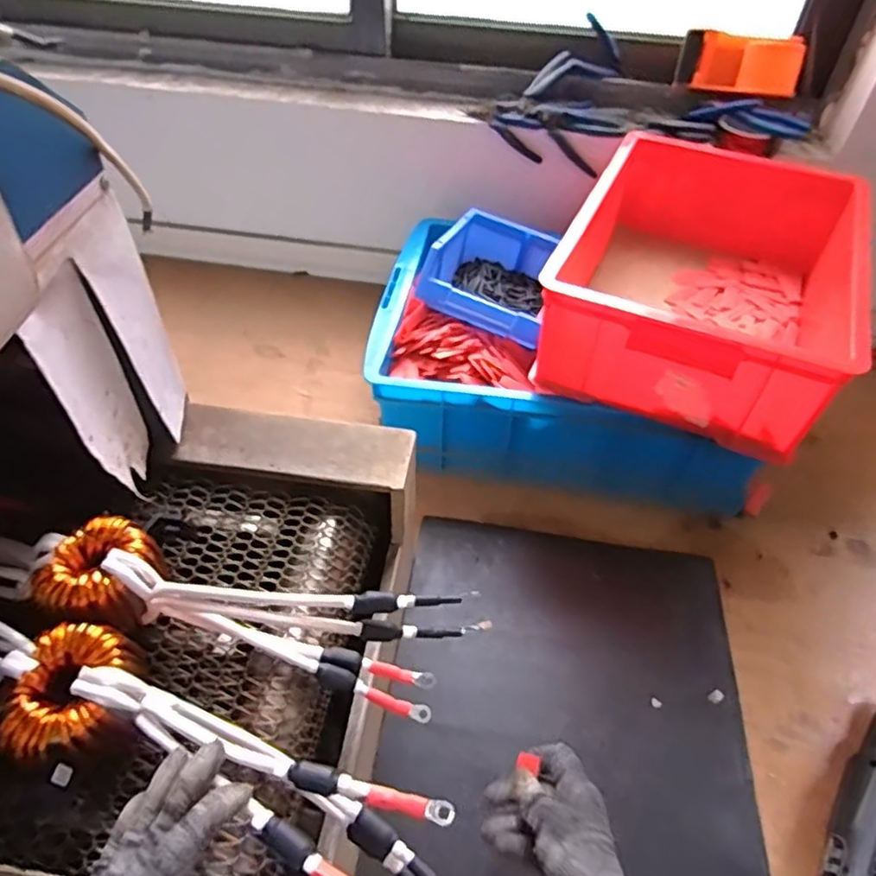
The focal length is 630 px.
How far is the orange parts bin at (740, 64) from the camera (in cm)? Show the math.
Edge pixels: (678, 59), (802, 68)
Physical size: about 17.1 cm
Size in the image = sqrt((802 - 678)^2 + (68 - 59)^2) = 124 px
Depth = focal length * physical size / size in the image = 630 * 17.1 / 124 = 86.9 cm
